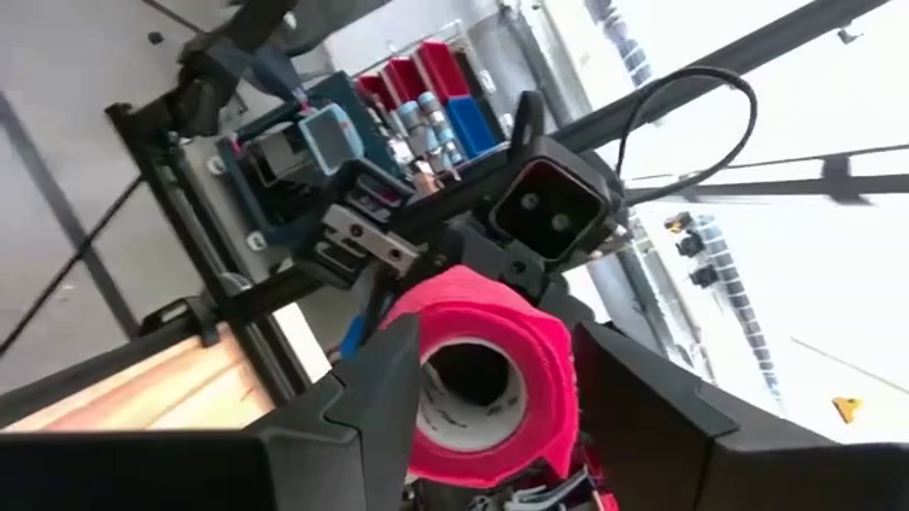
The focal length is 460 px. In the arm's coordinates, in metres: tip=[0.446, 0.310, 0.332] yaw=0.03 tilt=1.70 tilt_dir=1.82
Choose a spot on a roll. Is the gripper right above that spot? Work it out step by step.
Roll: pixel (497, 418)
Spot straight below the gripper: (501, 336)
Gap right in the image ≈ 0.021 m
Gap up in the image ≈ 0.008 m (measured in the arm's xy plane; from this camera angle, the point appears below the landing spot)
Image right, in the arm's axes = (cos(yaw), sin(yaw)) = (cos(0.03), sin(0.03)) = (1.000, 0.030)
Image up, in the arm's axes = (-sin(yaw), cos(yaw)) = (-0.030, 1.000)
Move = gap right * image right + gap up * image up = 0.021 * (1.000, 0.030) + 0.008 * (-0.030, 1.000) = (0.021, 0.009) m
New position = tip + move = (0.446, 0.310) + (0.021, 0.009) = (0.467, 0.319) m
Distance to move = sqrt(0.021^2 + 0.009^2) = 0.023 m
Lined up (within 0.02 m)? 0.023 >= 0.02, so no
